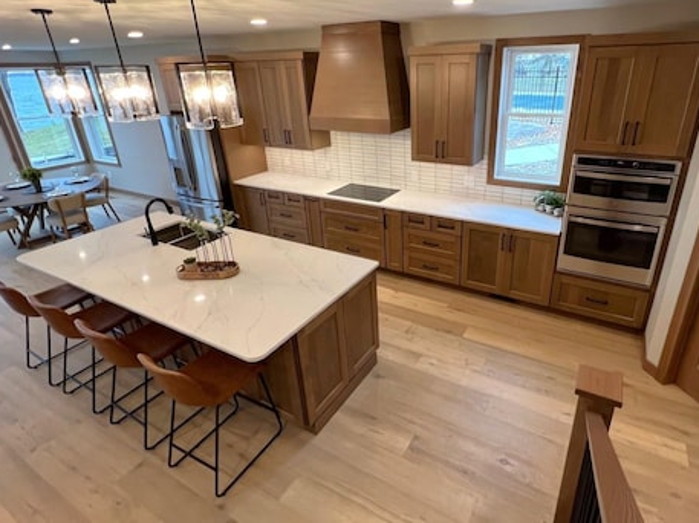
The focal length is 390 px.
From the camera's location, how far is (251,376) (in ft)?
7.71

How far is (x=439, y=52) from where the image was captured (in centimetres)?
311

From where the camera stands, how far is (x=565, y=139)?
121 inches

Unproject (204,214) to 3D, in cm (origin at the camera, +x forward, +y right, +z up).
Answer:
(519, -180, 63)

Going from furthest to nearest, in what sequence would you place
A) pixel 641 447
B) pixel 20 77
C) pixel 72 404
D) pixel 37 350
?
pixel 20 77, pixel 37 350, pixel 72 404, pixel 641 447

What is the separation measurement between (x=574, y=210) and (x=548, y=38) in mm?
1412

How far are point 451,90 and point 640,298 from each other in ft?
7.64

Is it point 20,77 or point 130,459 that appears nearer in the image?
point 130,459

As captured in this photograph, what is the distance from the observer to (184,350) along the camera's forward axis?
3276 millimetres

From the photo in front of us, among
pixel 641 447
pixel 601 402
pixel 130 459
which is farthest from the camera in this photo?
pixel 130 459

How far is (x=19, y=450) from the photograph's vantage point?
277cm

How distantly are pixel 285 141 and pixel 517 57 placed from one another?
8.69 ft

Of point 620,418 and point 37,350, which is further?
point 37,350

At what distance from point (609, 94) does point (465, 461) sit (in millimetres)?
2618

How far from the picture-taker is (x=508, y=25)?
2953 mm

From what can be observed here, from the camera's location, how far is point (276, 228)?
4883mm

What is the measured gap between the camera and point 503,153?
346 cm

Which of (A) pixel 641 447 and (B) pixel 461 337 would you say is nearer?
(A) pixel 641 447

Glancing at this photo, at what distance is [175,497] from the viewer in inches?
93.1

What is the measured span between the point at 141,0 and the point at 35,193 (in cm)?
414

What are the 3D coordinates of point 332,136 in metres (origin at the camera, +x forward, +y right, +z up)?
(4.51, -0.16, 1.49)

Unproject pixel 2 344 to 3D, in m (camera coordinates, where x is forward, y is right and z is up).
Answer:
(3.79, -2.90, -0.67)

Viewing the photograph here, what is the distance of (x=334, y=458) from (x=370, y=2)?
2884 millimetres
